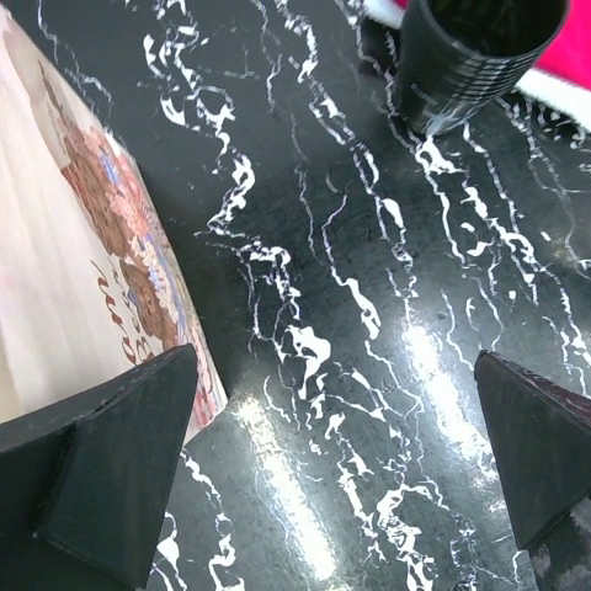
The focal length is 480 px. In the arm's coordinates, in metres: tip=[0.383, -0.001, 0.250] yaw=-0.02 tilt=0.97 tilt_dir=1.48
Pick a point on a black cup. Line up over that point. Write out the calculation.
Black cup: at (459, 70)
Going straight down, the gripper lands at: (313, 353)
Offset right in the image ≈ 0.080 m
Offset up in the image ≈ 0.169 m
Image right, in the arm's axes = (cos(yaw), sin(yaw)) = (cos(-0.02), sin(-0.02)) = (1.000, -0.020)
Image up, in the arm's axes = (-sin(yaw), cos(yaw)) = (0.020, 1.000)
Move = offset right × image right + offset up × image up = 0.080 × (1.000, -0.020) + 0.169 × (0.020, 1.000) = (0.083, 0.167) m
Target = tip + move = (0.383, -0.001) + (0.083, 0.167) = (0.466, 0.166) m
Length of the move = √(0.083² + 0.167²) = 0.186 m
Lined up before the move (within 0.02 m)? 0.186 ≥ 0.02, so no
